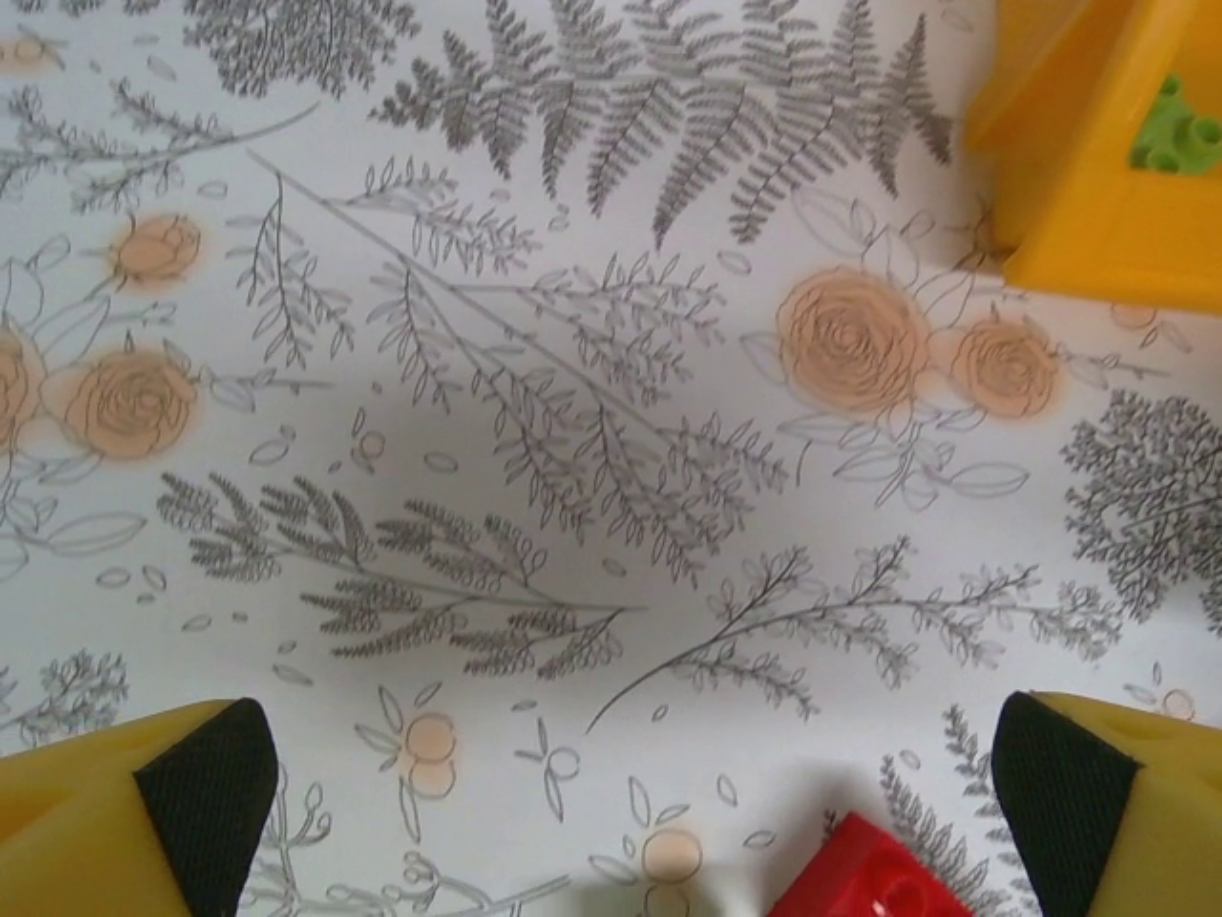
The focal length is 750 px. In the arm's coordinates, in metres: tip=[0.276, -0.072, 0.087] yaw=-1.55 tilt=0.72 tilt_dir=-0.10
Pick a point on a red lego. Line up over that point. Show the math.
Red lego: pixel (869, 875)
Where the gripper would land: (594, 701)
Offset right in the image ≈ 0.052 m
Offset up in the image ≈ -0.033 m
Image right, in the arm's axes = (cos(yaw), sin(yaw)) = (cos(-1.55), sin(-1.55)) = (0.021, -1.000)
Image up, in the arm's axes = (-sin(yaw), cos(yaw)) = (1.000, 0.021)
Move = offset right × image right + offset up × image up = 0.052 × (0.021, -1.000) + (-0.033) × (1.000, 0.021) = (-0.032, -0.053) m
New position = tip + move = (0.276, -0.072) + (-0.032, -0.053) = (0.244, -0.125) m
Distance to move = √((-0.032)² + (-0.053)²) = 0.062 m
Already lined up (within 0.02 m)? 0.062 ≥ 0.02, so no
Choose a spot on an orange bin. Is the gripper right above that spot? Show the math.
Orange bin: pixel (1110, 172)
Where the gripper would land: (594, 701)
Offset right in the image ≈ 0.102 m
Offset up in the image ≈ 0.103 m
Image right, in the arm's axes = (cos(yaw), sin(yaw)) = (cos(-1.55), sin(-1.55)) = (0.021, -1.000)
Image up, in the arm's axes = (-sin(yaw), cos(yaw)) = (1.000, 0.021)
Move = offset right × image right + offset up × image up = 0.102 × (0.021, -1.000) + 0.103 × (1.000, 0.021) = (0.105, -0.100) m
New position = tip + move = (0.276, -0.072) + (0.105, -0.100) = (0.381, -0.172) m
Distance to move = √(0.105² + (-0.100)²) = 0.145 m
Lined up (within 0.02 m)? 0.145 ≥ 0.02, so no
